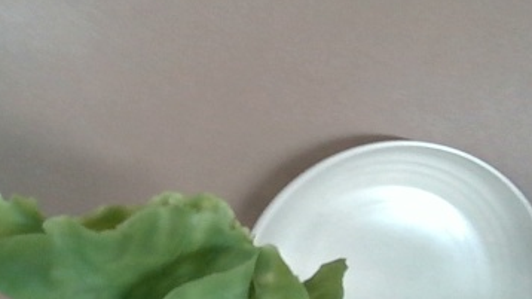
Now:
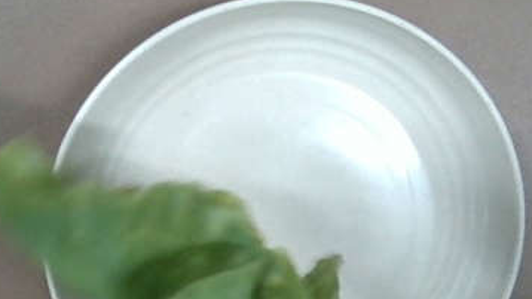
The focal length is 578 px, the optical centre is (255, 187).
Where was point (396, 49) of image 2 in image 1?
[462, 165]
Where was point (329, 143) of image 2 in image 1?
[417, 227]
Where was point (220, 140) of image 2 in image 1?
[345, 228]
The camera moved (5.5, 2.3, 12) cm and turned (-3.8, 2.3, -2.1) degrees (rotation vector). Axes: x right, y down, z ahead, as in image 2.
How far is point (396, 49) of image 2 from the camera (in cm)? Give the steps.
Match in image 1: (462, 165)
Lens distortion: small
Without the rotation = (462, 165) rotated by (3.8, -2.3, 2.1) degrees = (438, 134)
Parallax in y = 134 - 49 = 85 px
Pixels from centre = 134 - 187 = -53 px
Depth = (focal length * move down - pixels from centre * move ahead) / parallax = (578 * 2.3 - (-53) * 12) / 85 = (1329.4 - (-636)) / 85 = 1965.4 / 85 = 23.1 cm
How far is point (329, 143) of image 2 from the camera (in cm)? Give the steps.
Match in image 1: (417, 227)
Lens distortion: small
Without the rotation = (417, 227) rotated by (3.8, -2.3, 2.1) degrees = (391, 194)
Parallax in x = 391 - 329 = 62 px
Pixels from centre = 391 - 255 = 136 px
Depth = (focal length * move right - pixels from centre * move ahead) / parallax = (578 * 5.5 - 136 * 12) / 62 = (3179 - 1632) / 62 = 1547 / 62 = 25.0 cm
